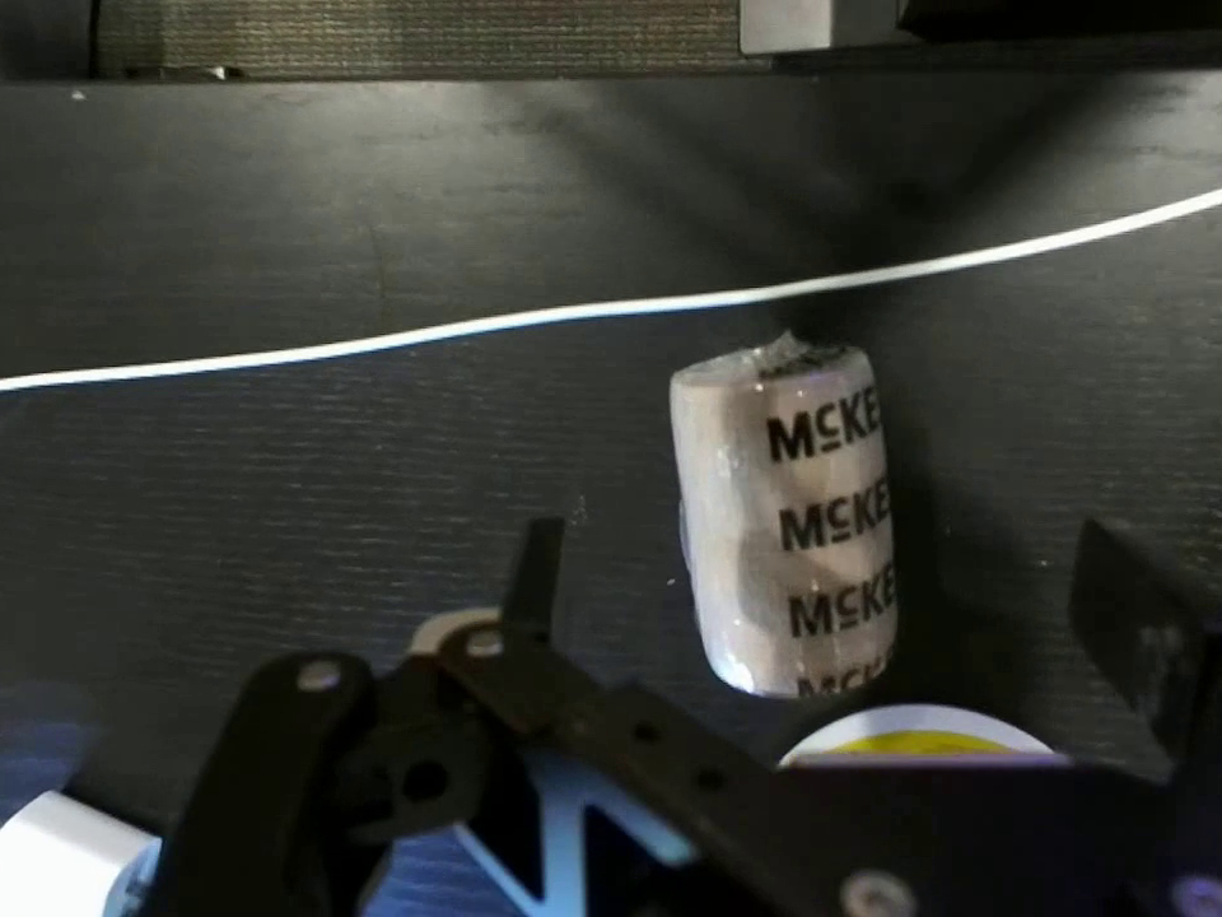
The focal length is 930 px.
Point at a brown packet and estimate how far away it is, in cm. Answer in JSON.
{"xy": [786, 524], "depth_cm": 21.3}
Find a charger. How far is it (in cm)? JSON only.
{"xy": [61, 861], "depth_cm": 30.8}
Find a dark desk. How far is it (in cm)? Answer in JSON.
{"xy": [341, 510], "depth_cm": 28.9}
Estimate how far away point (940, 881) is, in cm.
7.2
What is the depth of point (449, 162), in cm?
25.8
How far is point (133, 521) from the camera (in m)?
0.30
